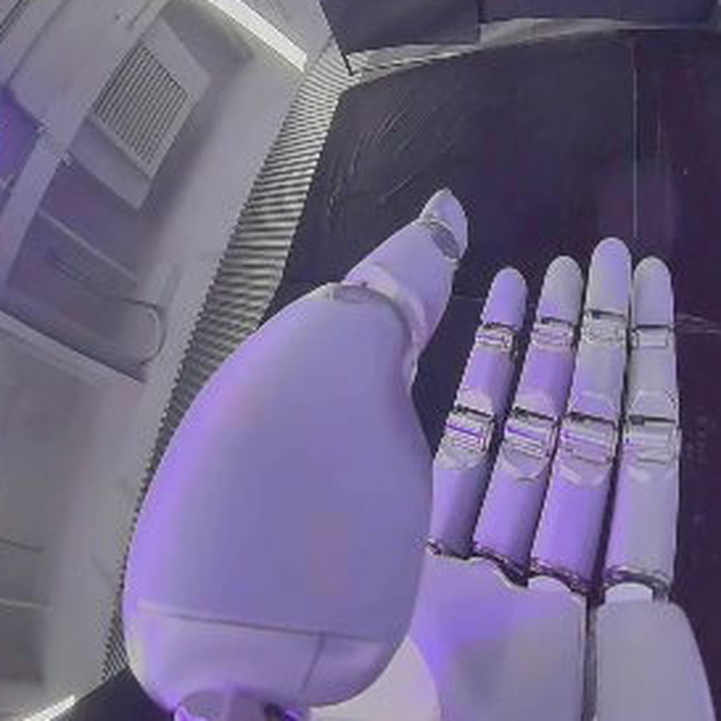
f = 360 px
1. Depth check: is point x=371, y=22 in front of point x=695, y=474 from the camera's point of view? Return a boolean.
False
2. Depth check: is point x=202, y=35 in front of point x=447, y=80 from the camera's point of view? Return a boolean.
False
3. Depth check: is point x=302, y=75 in front of point x=133, y=138 from the camera's point of view? Return a boolean.
False
4. Can you measure point x=133, y=138 to point x=371, y=22? Reply in plain English.
roughly 1.15 m
5. distance camera point x=257, y=175
Reply in plain English.
1.43 m, roughly.
